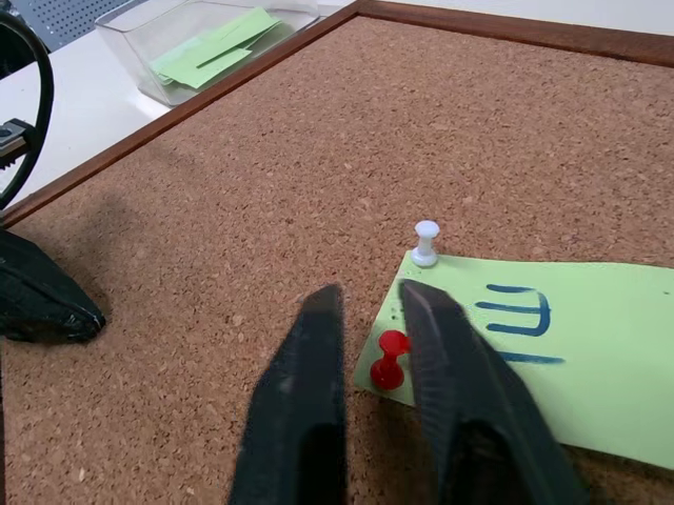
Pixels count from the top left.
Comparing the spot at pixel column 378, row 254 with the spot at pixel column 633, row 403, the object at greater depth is the spot at pixel column 378, row 254.
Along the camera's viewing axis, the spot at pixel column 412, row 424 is 9.7 cm out.
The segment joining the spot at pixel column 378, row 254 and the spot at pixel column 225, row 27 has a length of 26.3 cm.
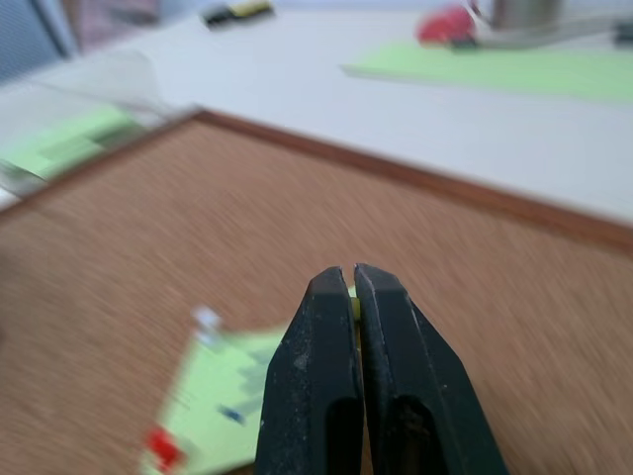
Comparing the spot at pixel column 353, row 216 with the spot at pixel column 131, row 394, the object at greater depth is the spot at pixel column 353, row 216.
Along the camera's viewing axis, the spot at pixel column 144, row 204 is 22.9 cm out.
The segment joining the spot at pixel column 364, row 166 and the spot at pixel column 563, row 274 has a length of 11.5 cm.
